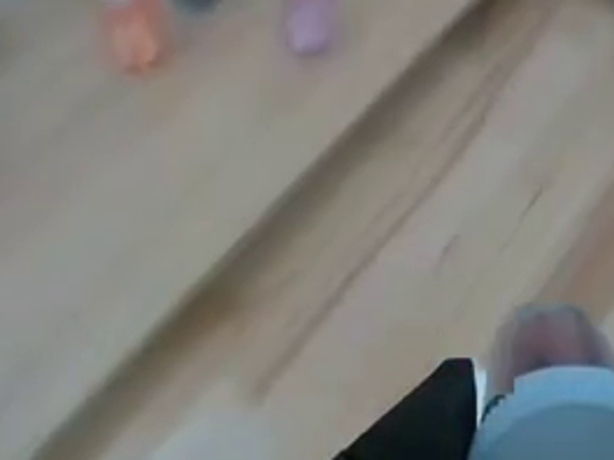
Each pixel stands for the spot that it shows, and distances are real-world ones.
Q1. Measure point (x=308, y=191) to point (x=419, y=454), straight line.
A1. 0.313 m

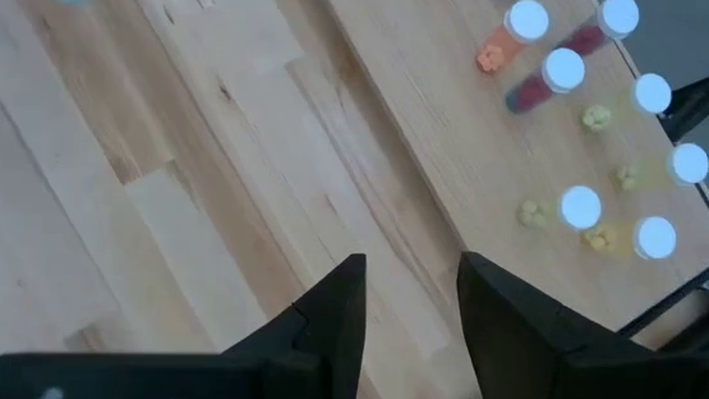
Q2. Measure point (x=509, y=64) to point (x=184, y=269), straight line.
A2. 0.294 m

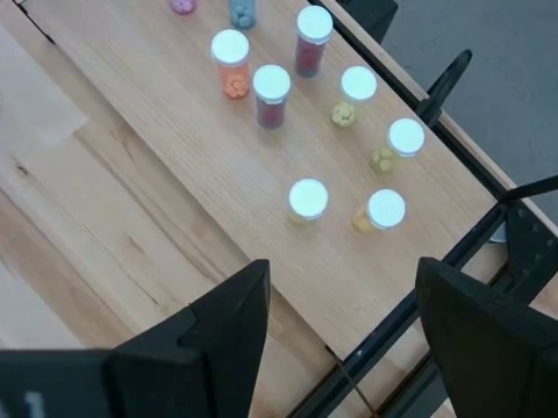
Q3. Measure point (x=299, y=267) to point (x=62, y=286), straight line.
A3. 0.209 m

